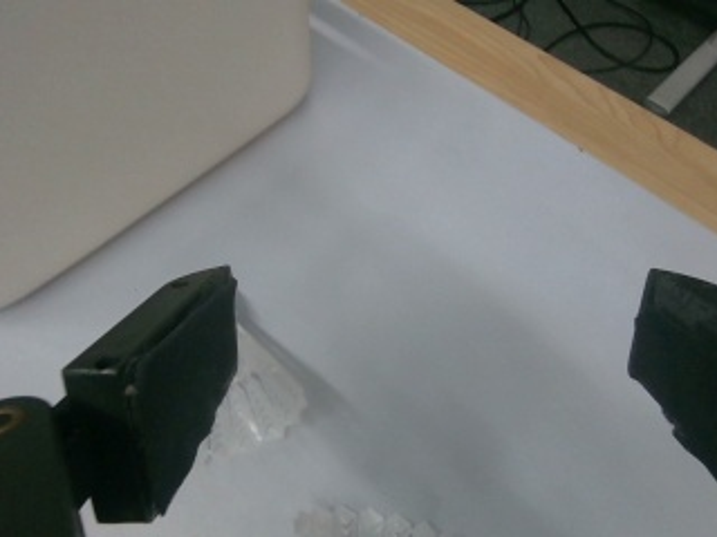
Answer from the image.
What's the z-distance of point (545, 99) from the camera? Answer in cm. approx. 37.2 centimetres
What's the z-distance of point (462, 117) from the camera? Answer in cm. approx. 33.0 centimetres
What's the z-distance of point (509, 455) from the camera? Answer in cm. approx. 22.7 centimetres
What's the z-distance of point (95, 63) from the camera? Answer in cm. approx. 19.3 centimetres
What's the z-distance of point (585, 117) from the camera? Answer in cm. approx. 36.4 centimetres
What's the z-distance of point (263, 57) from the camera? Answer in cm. approx. 26.1 centimetres
